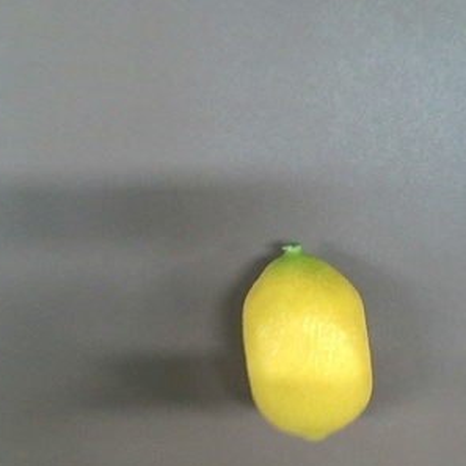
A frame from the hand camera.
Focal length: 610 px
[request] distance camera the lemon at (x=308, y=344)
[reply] 0.262 meters.
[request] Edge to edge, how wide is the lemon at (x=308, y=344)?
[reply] 0.056 meters.
